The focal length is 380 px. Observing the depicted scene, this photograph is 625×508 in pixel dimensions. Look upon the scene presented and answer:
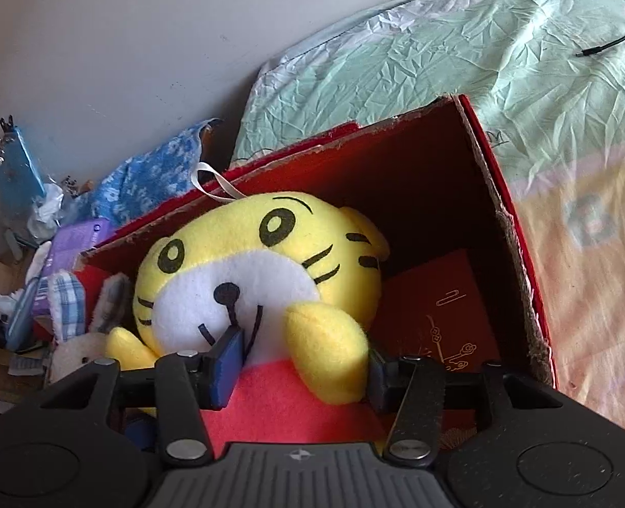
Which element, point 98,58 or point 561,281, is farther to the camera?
point 98,58

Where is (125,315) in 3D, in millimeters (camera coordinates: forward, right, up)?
(250, -135, -45)

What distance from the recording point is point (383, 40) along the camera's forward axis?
425mm

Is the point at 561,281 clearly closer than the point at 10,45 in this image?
Yes

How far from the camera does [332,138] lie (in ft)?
0.572

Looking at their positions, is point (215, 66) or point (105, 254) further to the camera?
point (215, 66)

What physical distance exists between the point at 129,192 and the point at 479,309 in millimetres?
604

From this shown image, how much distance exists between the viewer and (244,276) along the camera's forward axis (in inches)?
6.06

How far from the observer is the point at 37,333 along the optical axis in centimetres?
46.4

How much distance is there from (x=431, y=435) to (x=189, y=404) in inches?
1.87

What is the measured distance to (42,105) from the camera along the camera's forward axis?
61.7 cm

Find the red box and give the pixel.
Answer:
(497,220)

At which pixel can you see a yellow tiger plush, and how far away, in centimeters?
(258, 283), 15.1 centimeters

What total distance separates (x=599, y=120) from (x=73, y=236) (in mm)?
606

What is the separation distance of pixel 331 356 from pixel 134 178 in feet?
2.052

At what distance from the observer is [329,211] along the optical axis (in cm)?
16.8

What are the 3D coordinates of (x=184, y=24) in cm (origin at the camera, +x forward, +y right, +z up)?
(49.8, -20.0, 36.1)

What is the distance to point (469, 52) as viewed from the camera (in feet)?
1.112

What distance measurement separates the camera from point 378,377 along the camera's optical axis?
0.326ft
